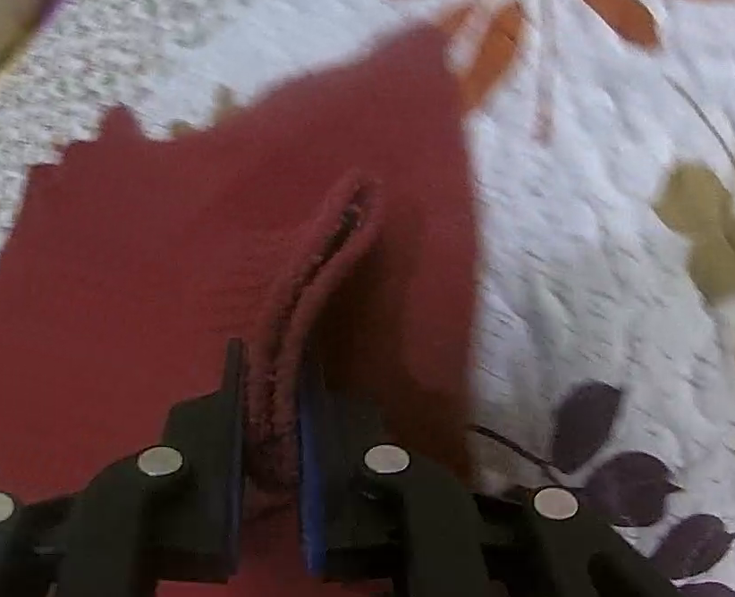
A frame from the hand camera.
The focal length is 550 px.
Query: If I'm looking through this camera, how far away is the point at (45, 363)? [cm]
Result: ~30 centimetres
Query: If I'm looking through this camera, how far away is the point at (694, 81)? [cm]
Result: ~12 centimetres
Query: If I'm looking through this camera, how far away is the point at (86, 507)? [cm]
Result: ~7 centimetres
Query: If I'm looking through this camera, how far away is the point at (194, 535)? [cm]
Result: ~7 centimetres
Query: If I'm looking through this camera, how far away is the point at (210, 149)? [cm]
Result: ~24 centimetres
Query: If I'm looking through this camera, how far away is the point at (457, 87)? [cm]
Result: ~17 centimetres
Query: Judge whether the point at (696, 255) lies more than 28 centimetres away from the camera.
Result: no
